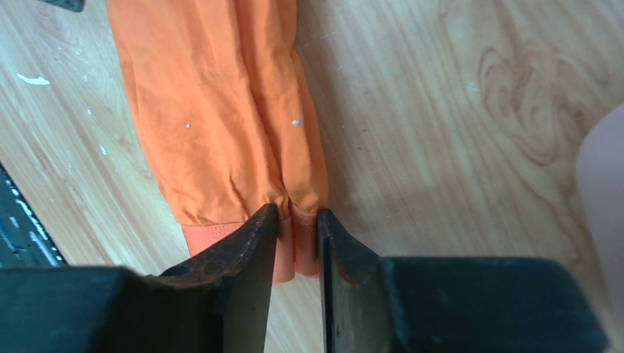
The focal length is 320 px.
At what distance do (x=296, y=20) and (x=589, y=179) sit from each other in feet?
0.40

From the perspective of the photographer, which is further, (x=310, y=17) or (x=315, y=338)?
(x=315, y=338)

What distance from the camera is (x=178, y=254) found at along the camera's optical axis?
0.713ft

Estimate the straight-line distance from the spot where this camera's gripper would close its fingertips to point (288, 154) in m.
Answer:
0.03

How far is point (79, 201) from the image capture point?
0.806 ft

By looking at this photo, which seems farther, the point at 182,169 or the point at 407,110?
the point at 182,169

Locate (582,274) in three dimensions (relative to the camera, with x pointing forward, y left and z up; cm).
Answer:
(12.1, -10.6, -3.9)

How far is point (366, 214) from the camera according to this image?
0.489 ft

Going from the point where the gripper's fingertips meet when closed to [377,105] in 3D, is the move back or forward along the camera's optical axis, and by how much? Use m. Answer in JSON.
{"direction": "back", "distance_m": 0.019}

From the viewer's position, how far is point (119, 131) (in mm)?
199

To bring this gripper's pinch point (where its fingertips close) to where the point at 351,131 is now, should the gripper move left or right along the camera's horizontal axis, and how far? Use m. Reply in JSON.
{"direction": "right", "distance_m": 0.025}

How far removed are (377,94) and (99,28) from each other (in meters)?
0.16

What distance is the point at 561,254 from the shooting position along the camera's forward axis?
121 mm

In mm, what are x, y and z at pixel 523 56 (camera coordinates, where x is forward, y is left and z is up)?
(105, -72, 40)

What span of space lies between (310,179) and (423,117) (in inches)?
2.05

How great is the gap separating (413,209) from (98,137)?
0.672 feet

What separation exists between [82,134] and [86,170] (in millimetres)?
28

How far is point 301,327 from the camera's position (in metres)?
0.19

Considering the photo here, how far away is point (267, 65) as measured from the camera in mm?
125

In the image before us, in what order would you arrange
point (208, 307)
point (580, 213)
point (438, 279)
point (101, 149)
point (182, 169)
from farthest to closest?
point (101, 149)
point (182, 169)
point (580, 213)
point (208, 307)
point (438, 279)

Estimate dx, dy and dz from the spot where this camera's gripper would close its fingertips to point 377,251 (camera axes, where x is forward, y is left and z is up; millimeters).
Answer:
(4, -40, -20)

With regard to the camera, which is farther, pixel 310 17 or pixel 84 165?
pixel 84 165

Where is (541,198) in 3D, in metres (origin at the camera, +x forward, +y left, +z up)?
(0.118, -0.088, -0.009)

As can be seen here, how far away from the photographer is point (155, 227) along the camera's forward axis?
217mm

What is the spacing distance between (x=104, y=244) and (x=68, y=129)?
0.311 ft

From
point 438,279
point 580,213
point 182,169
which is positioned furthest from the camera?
point 182,169

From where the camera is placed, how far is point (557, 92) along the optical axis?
0.10m
